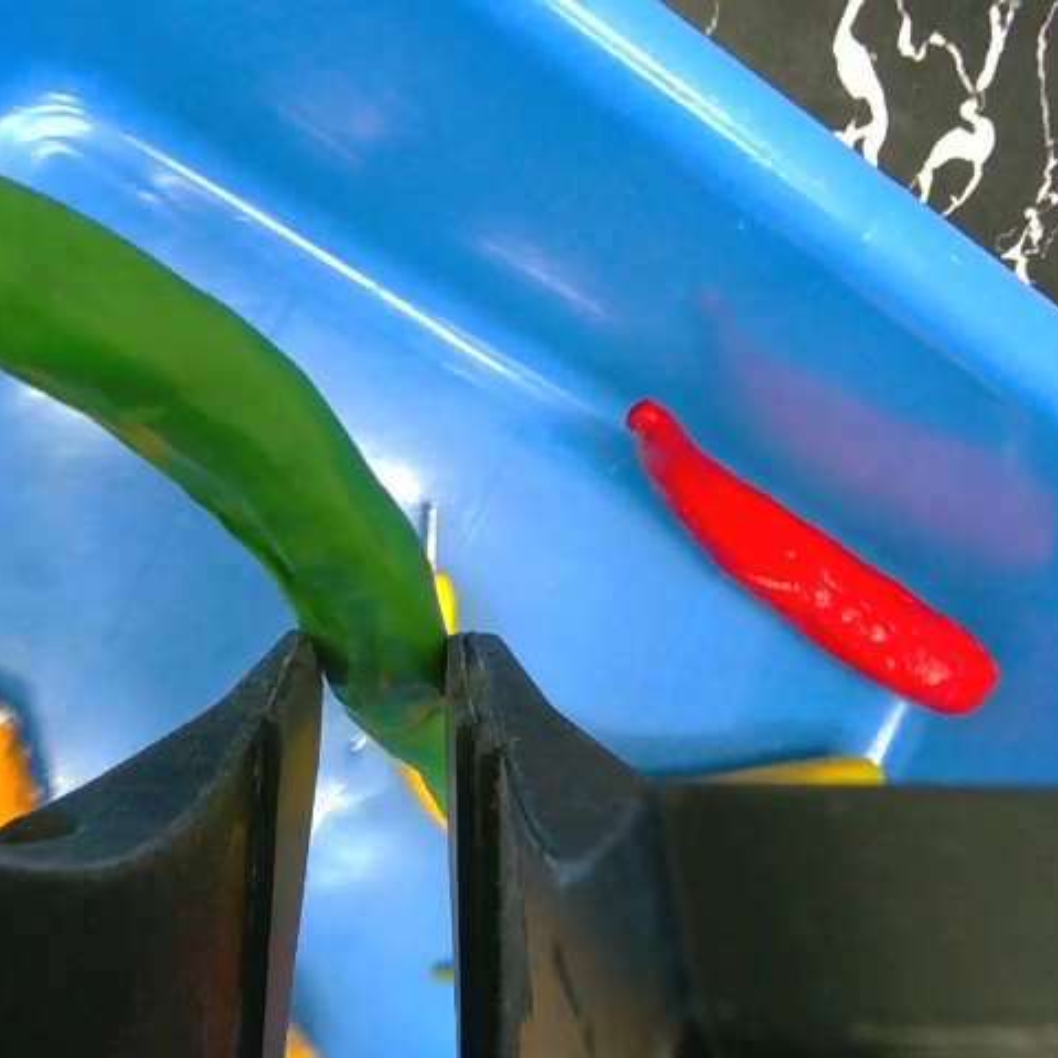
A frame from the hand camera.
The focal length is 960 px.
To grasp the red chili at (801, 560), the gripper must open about 27 mm.
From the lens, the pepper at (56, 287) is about 83 mm away.
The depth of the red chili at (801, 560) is 277 mm.
